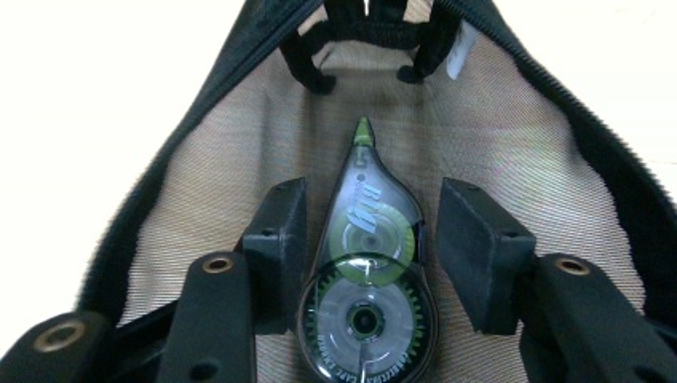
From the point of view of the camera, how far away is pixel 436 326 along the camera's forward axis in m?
0.102

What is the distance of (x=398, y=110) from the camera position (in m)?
0.155

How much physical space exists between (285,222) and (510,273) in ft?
0.159

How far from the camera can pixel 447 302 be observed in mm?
133

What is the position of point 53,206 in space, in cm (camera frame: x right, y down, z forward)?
(-12.7, 0.7, 15.4)

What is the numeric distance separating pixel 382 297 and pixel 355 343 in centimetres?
1.5

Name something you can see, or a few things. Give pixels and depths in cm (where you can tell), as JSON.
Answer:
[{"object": "black pouch", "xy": [198, 184], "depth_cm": 15.2}, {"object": "clear correction-tape dispenser", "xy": [368, 264]}]

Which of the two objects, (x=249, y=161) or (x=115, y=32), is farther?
(x=115, y=32)

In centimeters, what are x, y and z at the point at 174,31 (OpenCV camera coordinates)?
(-8.3, -8.2, 17.6)

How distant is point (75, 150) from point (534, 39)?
0.220 meters

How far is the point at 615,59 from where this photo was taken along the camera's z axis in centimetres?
15.5

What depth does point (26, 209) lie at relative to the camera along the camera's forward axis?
0.507ft

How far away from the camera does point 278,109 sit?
0.524 ft

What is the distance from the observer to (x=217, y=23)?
0.175 m

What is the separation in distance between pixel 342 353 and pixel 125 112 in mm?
149

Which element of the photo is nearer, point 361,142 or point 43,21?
point 361,142

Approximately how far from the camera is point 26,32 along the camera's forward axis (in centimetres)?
18.2

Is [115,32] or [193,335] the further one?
[115,32]
